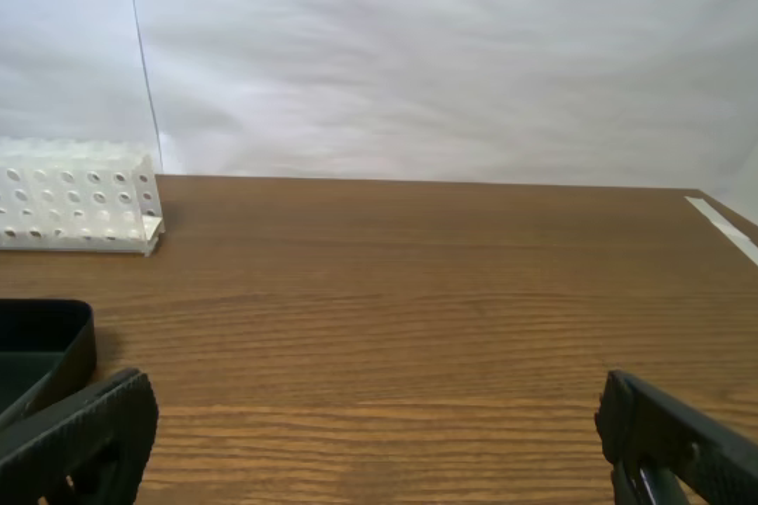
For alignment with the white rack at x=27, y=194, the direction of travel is left.
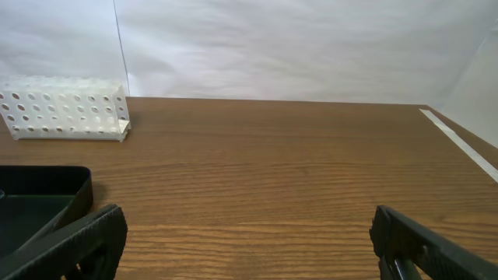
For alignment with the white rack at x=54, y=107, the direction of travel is left.
